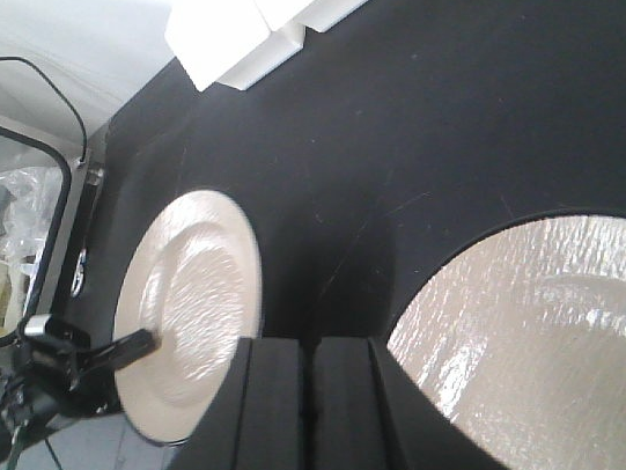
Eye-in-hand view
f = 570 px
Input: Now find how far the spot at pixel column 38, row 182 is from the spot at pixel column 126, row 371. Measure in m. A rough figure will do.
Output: 0.63 meters.
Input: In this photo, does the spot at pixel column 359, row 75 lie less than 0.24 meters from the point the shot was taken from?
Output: No.
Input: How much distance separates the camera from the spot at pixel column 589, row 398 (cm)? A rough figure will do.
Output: 25 centimeters.
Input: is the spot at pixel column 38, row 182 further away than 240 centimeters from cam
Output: No.
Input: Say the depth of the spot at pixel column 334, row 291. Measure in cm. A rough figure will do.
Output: 46 centimeters.
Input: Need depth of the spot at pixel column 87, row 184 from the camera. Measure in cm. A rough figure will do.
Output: 111 centimeters.
